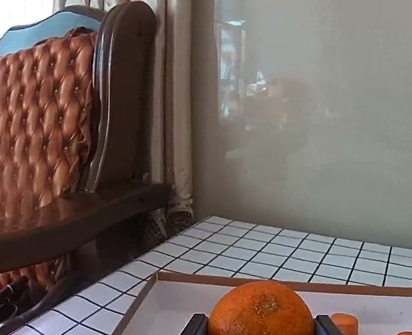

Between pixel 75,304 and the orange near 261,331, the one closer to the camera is the orange near 261,331.
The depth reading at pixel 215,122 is seventy-seven centimetres.
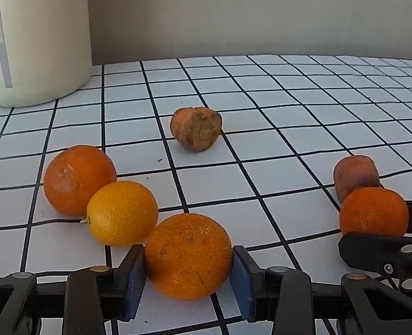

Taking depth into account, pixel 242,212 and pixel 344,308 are twelve centimetres apart.
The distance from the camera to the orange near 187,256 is thirteen centimetres.
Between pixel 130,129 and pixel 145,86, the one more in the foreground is pixel 130,129.
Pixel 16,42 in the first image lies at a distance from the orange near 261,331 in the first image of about ninety-three centimetres.
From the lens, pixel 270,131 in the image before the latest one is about seventy-two centimetres away.
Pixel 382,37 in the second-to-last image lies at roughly fifty-nine centimetres from the camera.
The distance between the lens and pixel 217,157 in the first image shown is seventy-eight centimetres.
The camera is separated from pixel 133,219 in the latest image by seventeen centimetres.
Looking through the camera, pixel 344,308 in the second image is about nine centimetres away.
